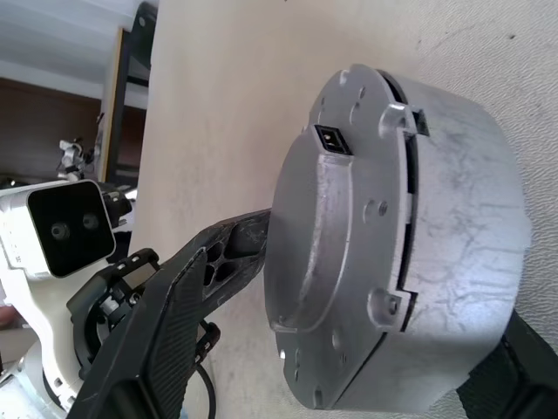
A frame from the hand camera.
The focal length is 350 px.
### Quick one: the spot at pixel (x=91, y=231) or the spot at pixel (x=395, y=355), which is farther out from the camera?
the spot at pixel (x=91, y=231)

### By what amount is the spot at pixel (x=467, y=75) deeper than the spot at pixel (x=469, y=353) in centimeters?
approximately 4.9 cm

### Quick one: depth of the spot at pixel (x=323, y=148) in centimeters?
approximately 8.1 cm

